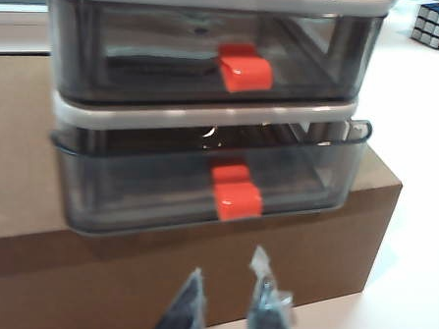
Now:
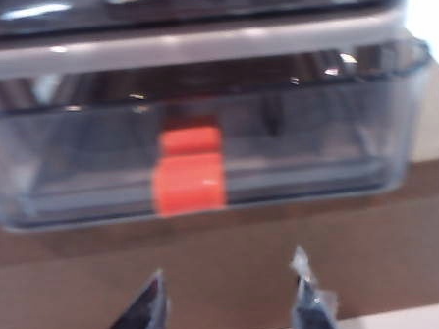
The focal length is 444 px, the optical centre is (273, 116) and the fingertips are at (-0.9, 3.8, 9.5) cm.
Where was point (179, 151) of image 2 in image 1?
[226, 180]
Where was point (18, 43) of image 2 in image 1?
[133, 107]
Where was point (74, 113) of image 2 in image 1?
[156, 154]
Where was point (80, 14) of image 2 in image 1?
[178, 92]
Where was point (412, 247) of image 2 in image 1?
[336, 252]
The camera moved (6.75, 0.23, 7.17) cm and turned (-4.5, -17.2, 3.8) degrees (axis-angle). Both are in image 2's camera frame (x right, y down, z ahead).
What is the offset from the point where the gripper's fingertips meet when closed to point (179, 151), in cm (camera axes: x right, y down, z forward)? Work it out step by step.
Match in image 1: (226, 180)
Lens distortion: small
Without the rotation = (226, 180) rotated by (4.5, 17.2, -3.8) degrees = (364, 144)
Shift in x = 364 − 179 = 185 px
Pixels from centre = 364 − 273 = 91 px
Depth = (focal length × move right − pixels from centre × move ahead) ÷ shift = (444 × 6.75 − 91 × 7.17) ÷ 185 = (2997 − 652.47) ÷ 185 = 2344.53 ÷ 185 = 12.7 cm
Right of the camera = (x − centre x) × depth ÷ focal length = (179 − 273) × 12.7 ÷ 444 = -2.7 cm
Down from the camera = (y − centre y) × depth ÷ focal length = (151 − 116) × 12.7 ÷ 444 = 1.0 cm
Offset = (right, down, depth) − fingertips = (-2.7, 1.0, 12.7) − (-0.9, 3.8, 9.5) = (-1.8, -2.8, 3.2) cm
Would closing now pinch that exact spot? no
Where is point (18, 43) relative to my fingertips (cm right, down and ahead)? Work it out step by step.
Match in image 1: (133, 107)
Lens distortion: small
Without the rotation = (133, 107) rotated by (4.5, 17.2, -3.8) degrees = (269, 78)
Shift in x = 269 − 18 = 251 px
Pixels from centre = 269 − 273 = -4 px
Depth = (focal length × move right − pixels from centre × move ahead) ÷ shift = (444 × 6.75 − (-4) × 7.17) ÷ 251 = (2997 − (-28.68)) ÷ 251 = 3025.68 ÷ 251 = 12.1 cm
Right of the camera = (x − centre x) × depth ÷ focal length = (18 − 273) × 12.1 ÷ 444 = -6.9 cm
Down from the camera = (y − centre y) × depth ÷ focal length = (43 − 116) × 12.1 ÷ 444 = -2.0 cm
Offset = (right, down, depth) − fingertips = (-6.9, -2.0, 12.1) − (-0.9, 3.8, 9.5) = (-6.0, -5.8, 2.6) cm
Would closing now pinch that exact spot? no
